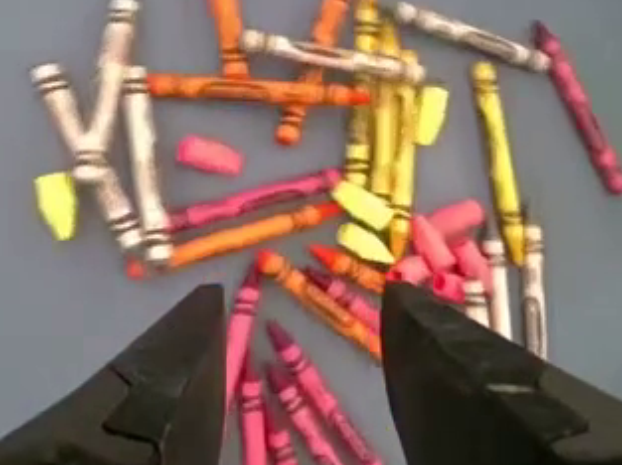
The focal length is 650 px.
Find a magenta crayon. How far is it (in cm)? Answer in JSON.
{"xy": [289, 352], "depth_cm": 26.1}
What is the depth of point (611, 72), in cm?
31.7
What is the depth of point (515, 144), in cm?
30.0
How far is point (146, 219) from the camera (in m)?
0.246
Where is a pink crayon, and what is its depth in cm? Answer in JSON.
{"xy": [563, 74], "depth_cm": 30.2}
